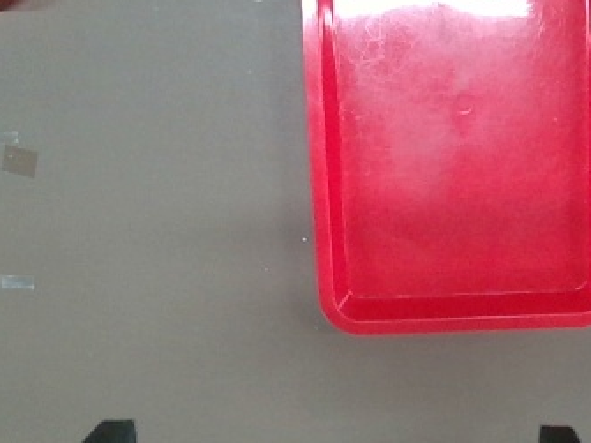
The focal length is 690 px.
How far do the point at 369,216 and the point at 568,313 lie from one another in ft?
0.635

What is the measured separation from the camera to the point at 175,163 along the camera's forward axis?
62.6 centimetres

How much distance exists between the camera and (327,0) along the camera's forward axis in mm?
565

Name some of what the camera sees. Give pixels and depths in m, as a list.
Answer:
- plain red tray (464, 156): 0.584 m

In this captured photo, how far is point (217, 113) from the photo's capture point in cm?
61.2

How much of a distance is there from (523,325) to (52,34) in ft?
1.581

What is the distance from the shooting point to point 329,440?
2.166 feet

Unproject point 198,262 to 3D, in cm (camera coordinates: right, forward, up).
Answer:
(-8.6, 64.2, -3.6)

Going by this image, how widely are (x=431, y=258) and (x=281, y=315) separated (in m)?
0.148

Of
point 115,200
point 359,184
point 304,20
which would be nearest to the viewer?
point 304,20

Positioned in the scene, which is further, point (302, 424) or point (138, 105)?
point (302, 424)

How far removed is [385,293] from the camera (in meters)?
0.619

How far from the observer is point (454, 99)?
1.887 feet

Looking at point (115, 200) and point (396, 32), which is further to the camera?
point (115, 200)

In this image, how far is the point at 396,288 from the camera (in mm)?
616

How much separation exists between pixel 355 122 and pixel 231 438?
324 mm

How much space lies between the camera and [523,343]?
61.3cm

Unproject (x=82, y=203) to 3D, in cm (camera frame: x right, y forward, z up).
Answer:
(-19.0, 64.7, 1.7)
